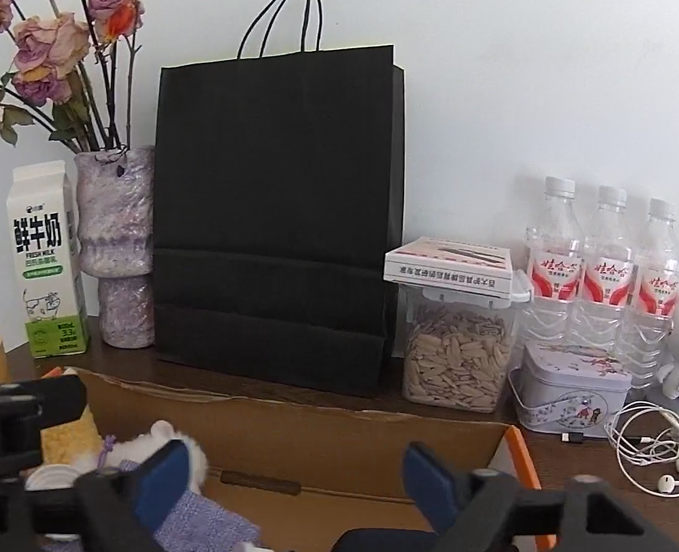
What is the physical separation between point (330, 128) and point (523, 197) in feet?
0.740

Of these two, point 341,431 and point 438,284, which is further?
point 438,284

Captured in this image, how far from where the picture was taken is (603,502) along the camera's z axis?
0.072 m

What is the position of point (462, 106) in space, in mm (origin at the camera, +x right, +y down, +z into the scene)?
(135, -187, 466)

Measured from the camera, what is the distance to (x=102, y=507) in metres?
0.066

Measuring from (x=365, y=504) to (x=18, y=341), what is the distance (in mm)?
784

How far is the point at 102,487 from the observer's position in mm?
73

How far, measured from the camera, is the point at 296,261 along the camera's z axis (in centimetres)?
43.2

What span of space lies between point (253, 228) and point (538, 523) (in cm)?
39.6

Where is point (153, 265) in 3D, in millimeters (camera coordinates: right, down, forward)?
(-203, -15, 475)

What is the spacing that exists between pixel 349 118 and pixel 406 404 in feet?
0.885

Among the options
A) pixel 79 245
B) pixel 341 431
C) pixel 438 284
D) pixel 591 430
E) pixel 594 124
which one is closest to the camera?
pixel 341 431

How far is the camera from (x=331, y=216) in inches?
16.24

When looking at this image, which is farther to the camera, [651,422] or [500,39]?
[500,39]

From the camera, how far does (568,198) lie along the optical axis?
43.1 cm

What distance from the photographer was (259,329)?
17.91 inches

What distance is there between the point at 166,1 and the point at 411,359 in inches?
21.55

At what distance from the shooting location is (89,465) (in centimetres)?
21.6

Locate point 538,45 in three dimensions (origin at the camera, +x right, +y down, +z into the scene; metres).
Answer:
(0.222, -0.260, 0.428)

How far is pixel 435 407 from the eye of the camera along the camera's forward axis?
1.378 ft

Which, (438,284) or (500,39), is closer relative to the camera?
(438,284)

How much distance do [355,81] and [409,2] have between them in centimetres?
17.0

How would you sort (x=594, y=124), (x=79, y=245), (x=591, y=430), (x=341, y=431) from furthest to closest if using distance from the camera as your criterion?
(x=79, y=245) > (x=594, y=124) > (x=591, y=430) > (x=341, y=431)
